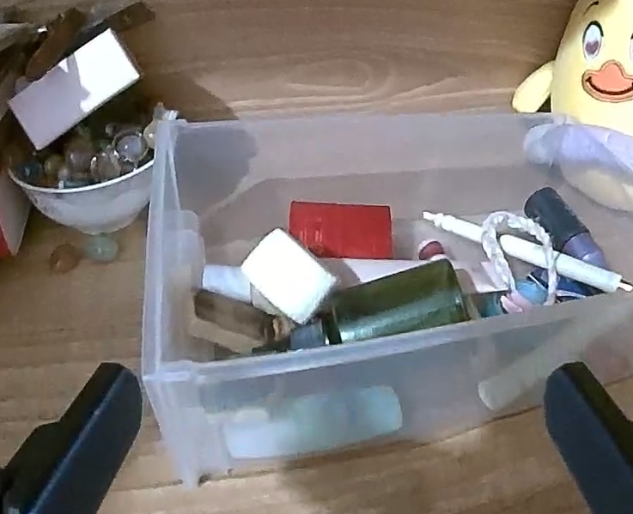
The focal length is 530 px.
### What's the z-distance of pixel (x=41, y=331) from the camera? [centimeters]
25.0 cm

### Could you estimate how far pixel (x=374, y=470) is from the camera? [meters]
0.206 m

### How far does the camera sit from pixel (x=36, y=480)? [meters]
0.072 m

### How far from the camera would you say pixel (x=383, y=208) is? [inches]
11.4 in

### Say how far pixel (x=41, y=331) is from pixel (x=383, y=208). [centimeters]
19.8 cm

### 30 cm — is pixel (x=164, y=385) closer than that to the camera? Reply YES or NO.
YES

